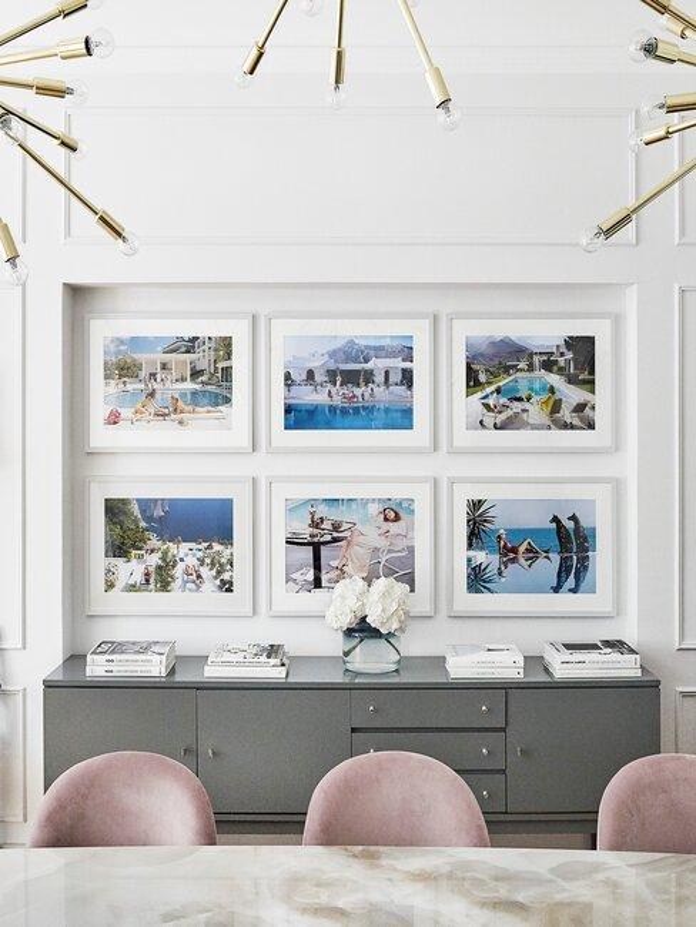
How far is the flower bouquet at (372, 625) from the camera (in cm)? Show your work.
Edges: (361, 577), (361, 674)
Real span ≈ 33.5 cm
Span in the image = 674 − 577 = 97 px
Focal length ≈ 870 px
Distance from the camera = focal length × real span ÷ span in the image = 870 × 33.5 ÷ 97 = 300.5 cm
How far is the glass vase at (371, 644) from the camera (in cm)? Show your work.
Edges: (341, 652), (401, 652)
Real span ≈ 20.7 cm
Span in the image = 401 − 341 = 60 px
Distance from the camera = focal length × real span ÷ span in the image = 870 × 20.7 ÷ 60 = 300.1 cm
